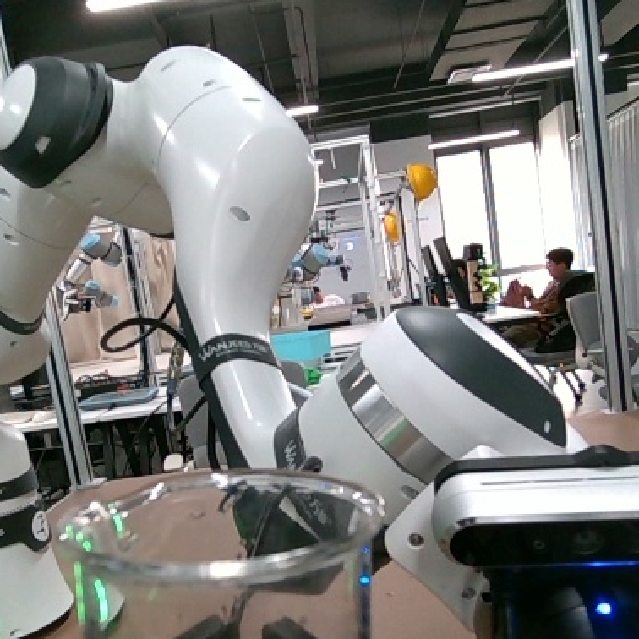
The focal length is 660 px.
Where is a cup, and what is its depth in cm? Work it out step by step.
Location: (222, 585)
Opposite edges: (85, 630), (369, 630)
Size in the image = 369 − 85 = 284 px
Physical size ≈ 4.5 cm
Depth = focal length × physical size / size in the image = 660 × 4.5 / 284 = 10.5 cm
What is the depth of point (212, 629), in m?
0.10
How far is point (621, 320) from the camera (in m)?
1.29
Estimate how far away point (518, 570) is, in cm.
20.2
